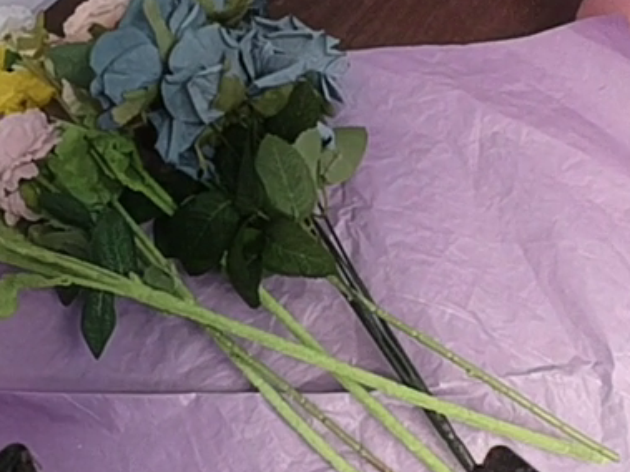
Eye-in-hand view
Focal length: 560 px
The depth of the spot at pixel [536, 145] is 383 mm.
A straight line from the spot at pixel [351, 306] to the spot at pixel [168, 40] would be 186 mm long.
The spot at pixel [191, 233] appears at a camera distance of 329 mm.
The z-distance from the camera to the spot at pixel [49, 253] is 302 mm.
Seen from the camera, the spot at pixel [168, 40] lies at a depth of 299 mm.
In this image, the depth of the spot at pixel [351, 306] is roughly 321 mm.
